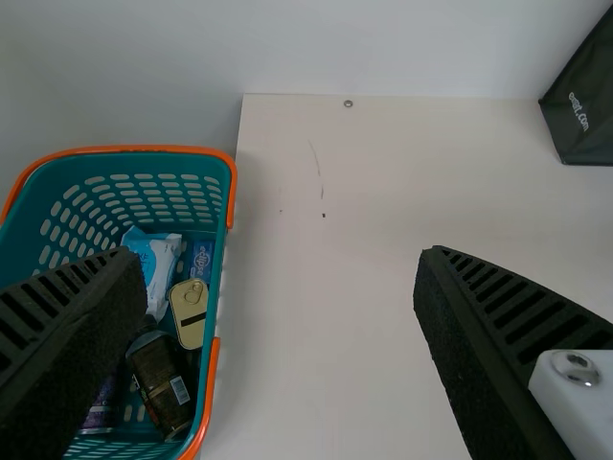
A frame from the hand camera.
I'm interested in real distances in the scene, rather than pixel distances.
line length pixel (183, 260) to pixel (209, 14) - 366 millimetres
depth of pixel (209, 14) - 489 millimetres
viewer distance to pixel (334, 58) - 546 millimetres
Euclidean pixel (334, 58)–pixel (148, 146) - 292 millimetres
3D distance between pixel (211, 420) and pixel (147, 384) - 128 millimetres
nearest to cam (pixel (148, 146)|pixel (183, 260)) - pixel (148, 146)
